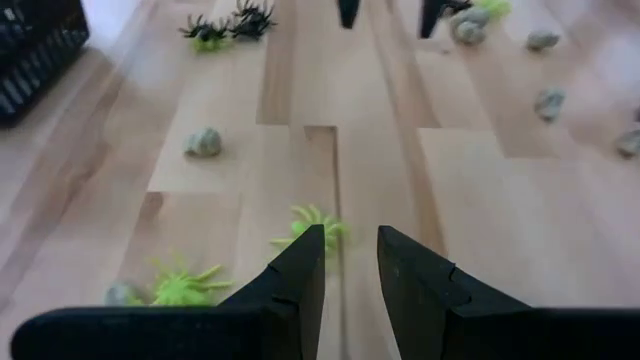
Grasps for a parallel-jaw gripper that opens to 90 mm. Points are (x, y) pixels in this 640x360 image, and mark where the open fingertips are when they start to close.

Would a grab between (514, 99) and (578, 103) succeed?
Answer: Yes

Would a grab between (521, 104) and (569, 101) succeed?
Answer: Yes

